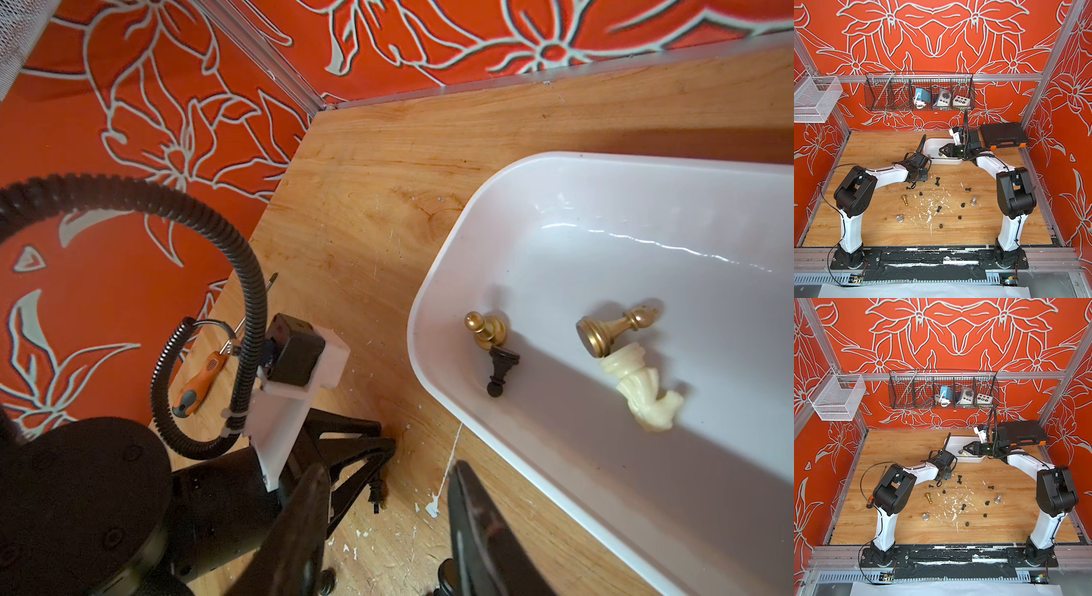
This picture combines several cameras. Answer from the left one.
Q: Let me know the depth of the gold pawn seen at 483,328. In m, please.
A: About 0.243 meters.
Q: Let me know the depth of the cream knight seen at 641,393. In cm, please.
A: About 18.6 centimeters.
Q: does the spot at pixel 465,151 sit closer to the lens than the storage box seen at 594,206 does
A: no
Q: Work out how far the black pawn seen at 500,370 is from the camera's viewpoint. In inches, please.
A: Somewhere near 9.5 inches.
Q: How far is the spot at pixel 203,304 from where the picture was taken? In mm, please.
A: About 689 millimeters.
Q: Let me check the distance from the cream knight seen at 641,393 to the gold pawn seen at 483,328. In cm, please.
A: Around 9.5 centimeters, point to point.
